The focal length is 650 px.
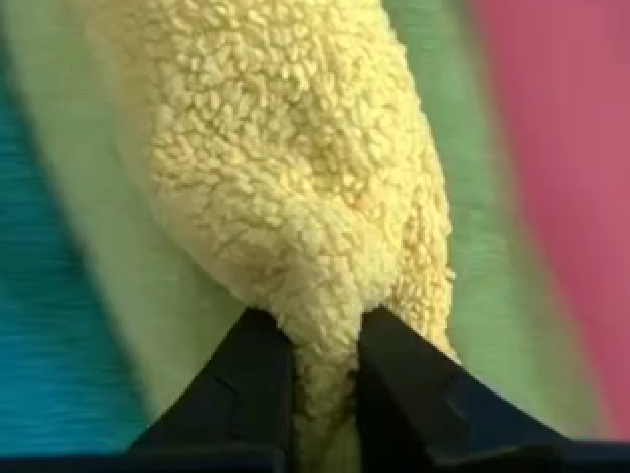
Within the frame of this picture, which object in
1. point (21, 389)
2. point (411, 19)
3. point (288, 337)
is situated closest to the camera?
point (288, 337)

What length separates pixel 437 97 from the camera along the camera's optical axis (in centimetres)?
16.0

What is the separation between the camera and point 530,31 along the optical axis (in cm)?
19.1

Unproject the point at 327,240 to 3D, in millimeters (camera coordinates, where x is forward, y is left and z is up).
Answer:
(91, -1, 0)

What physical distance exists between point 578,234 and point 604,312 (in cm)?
2.4

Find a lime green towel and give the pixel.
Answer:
(147,280)

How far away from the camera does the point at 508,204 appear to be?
0.176 metres

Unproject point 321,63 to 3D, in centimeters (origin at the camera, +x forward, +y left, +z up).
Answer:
(10.1, -0.1, 2.7)

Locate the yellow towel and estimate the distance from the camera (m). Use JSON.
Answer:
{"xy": [264, 129], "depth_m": 0.099}

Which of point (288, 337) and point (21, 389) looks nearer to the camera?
point (288, 337)

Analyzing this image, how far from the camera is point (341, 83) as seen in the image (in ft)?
0.333

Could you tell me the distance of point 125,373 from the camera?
0.136 m

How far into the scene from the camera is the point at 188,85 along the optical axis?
0.098 metres

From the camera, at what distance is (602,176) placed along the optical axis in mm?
199

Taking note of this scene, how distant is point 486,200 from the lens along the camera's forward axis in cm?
16.5

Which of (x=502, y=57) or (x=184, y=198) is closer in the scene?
(x=184, y=198)

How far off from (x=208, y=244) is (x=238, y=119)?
20mm

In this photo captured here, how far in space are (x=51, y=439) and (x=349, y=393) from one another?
80 mm

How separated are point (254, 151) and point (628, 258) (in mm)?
145
